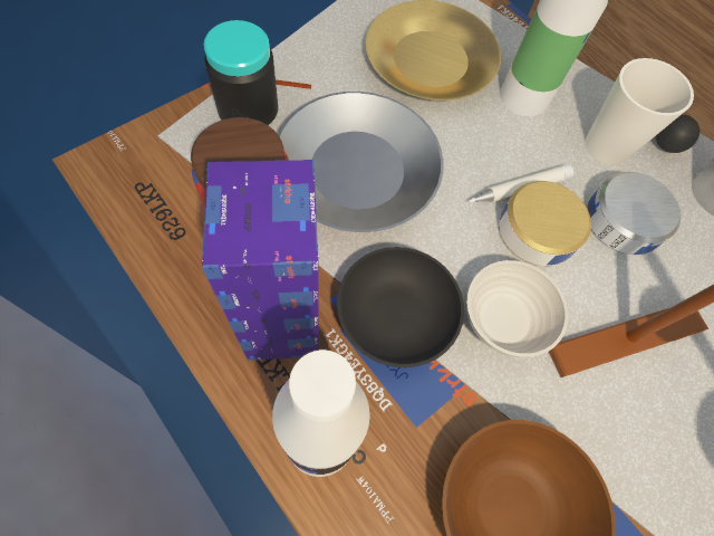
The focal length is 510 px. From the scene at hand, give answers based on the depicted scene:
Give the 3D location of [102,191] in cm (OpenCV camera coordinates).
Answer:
(-26.3, -7.9, 52.7)

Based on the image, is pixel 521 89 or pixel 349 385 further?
pixel 521 89

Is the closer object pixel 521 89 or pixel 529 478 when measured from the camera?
pixel 529 478

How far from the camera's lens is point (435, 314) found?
48.6 cm

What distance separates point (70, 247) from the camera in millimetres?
1319

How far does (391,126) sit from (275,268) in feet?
1.097

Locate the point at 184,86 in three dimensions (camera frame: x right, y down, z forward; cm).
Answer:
(-52.8, -55.5, 156.5)

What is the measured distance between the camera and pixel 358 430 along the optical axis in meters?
0.299

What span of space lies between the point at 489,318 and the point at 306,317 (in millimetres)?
204

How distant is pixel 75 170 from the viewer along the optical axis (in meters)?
0.535

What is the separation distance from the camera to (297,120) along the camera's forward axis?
1.810ft

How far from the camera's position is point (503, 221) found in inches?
20.51

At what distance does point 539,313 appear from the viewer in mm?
489

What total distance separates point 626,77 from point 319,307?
401 mm

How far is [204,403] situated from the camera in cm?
118.1

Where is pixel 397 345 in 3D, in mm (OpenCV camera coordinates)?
(38, 72, 473)

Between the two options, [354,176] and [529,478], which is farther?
[354,176]

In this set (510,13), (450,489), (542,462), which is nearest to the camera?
(450,489)

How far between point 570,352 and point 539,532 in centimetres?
15.6

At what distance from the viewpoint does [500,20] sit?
0.670 meters

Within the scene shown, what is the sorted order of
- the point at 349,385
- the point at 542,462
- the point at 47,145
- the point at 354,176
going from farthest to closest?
the point at 47,145 > the point at 354,176 > the point at 542,462 > the point at 349,385

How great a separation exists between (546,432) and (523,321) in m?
0.111

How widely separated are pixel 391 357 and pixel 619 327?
0.223m
